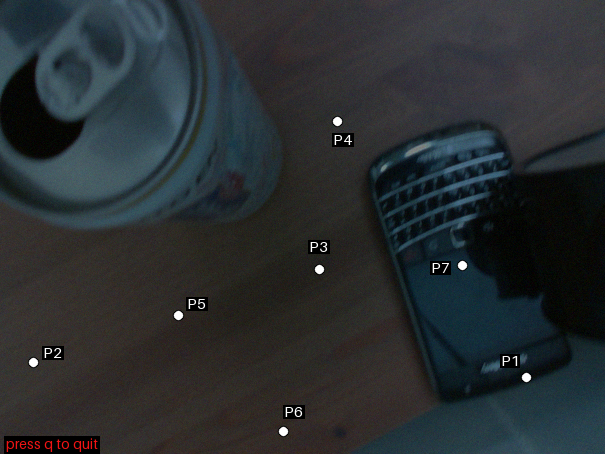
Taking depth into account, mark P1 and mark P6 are 12.7cm apart.
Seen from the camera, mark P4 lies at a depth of 30.5cm.
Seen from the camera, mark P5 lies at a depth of 30.6cm.
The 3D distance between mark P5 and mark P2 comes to 8.3cm.
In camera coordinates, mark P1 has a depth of 28.7cm.
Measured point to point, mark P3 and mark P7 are 7.3cm apart.
